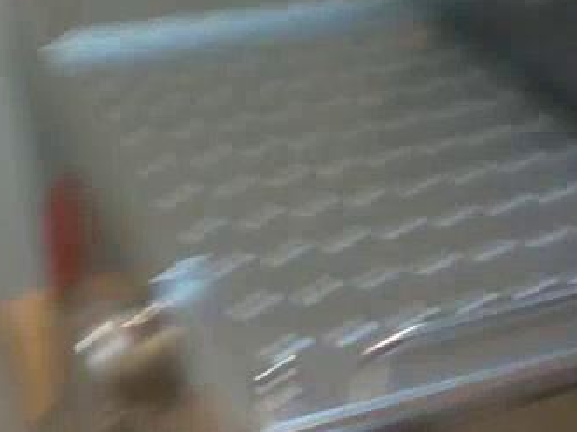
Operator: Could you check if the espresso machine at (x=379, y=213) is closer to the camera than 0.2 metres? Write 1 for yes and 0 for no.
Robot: 0
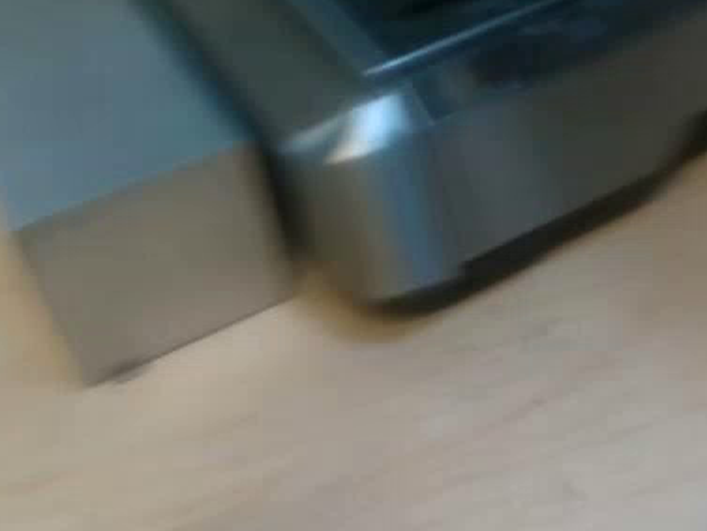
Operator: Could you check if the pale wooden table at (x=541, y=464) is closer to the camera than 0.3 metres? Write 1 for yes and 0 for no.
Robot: 1
